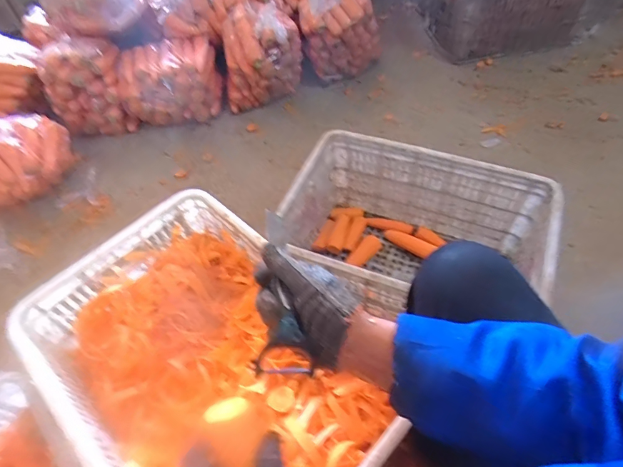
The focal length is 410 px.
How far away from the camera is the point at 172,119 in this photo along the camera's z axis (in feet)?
5.04

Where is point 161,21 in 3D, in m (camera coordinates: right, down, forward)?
(-0.551, -0.776, 1.509)

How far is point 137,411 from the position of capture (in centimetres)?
68.4

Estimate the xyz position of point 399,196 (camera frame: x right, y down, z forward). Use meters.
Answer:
(0.229, -0.098, 1.077)

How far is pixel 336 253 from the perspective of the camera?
1.10 m

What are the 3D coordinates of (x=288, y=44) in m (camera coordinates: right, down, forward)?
(-0.081, -0.676, 1.474)

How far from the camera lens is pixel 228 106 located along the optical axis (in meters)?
1.59

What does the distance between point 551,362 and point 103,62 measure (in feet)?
5.31

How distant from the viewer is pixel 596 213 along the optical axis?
1.21 meters

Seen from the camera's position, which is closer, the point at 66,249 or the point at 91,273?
the point at 91,273

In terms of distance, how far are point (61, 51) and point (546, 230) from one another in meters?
1.53

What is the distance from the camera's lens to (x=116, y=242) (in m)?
0.82

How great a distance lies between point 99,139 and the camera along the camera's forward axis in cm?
153.2

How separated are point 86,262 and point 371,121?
3.509 ft

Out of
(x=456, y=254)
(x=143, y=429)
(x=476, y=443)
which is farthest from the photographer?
(x=143, y=429)

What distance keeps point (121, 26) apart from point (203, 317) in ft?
3.94

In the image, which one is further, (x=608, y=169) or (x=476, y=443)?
(x=608, y=169)

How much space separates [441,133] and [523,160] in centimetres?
27.4

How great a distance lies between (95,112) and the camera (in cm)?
149.3

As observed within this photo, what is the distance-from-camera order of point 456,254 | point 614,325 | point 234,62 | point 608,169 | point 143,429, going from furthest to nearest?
point 234,62 > point 608,169 > point 614,325 > point 143,429 > point 456,254

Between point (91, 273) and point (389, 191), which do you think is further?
point (389, 191)

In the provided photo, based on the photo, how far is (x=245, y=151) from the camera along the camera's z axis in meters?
1.52

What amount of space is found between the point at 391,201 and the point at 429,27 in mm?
1555
